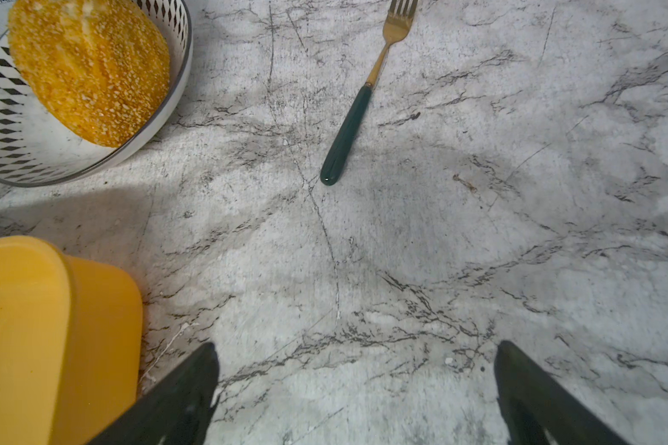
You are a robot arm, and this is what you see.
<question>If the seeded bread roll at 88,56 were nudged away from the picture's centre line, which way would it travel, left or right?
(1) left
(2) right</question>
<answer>1</answer>
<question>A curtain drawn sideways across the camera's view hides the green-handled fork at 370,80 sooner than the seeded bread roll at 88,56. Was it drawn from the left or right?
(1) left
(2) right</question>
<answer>2</answer>
